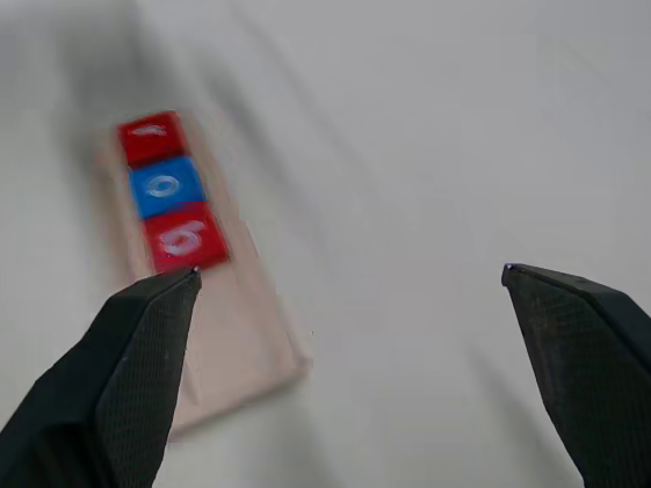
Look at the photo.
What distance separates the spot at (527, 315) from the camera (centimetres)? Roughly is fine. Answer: 10
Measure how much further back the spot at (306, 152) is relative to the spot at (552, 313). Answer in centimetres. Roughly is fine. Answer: 16
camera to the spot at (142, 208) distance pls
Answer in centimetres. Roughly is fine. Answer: 21
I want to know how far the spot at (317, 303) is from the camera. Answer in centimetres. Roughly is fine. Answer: 20
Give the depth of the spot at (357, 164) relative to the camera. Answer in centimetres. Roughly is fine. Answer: 25
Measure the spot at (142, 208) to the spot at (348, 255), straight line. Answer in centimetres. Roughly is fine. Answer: 10
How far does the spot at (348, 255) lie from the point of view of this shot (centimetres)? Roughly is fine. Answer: 22
